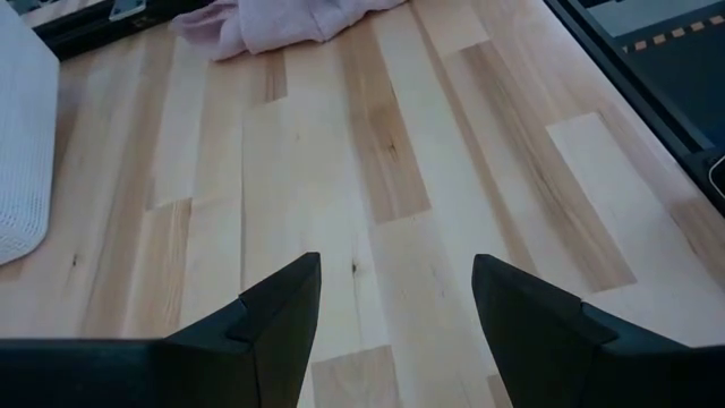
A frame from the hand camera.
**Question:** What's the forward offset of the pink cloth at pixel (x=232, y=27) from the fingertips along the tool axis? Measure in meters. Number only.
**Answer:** 0.315

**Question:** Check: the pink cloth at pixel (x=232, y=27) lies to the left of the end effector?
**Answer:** yes

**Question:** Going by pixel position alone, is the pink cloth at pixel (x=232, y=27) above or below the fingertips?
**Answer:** above

